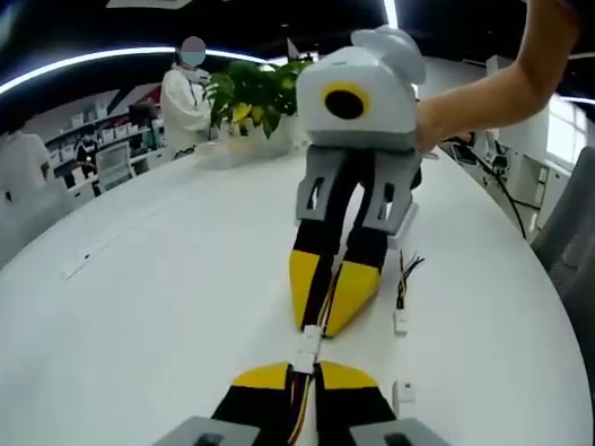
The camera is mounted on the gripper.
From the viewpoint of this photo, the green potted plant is 52.3 cm away.
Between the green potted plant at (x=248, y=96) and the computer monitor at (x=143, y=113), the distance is 416.2 cm.
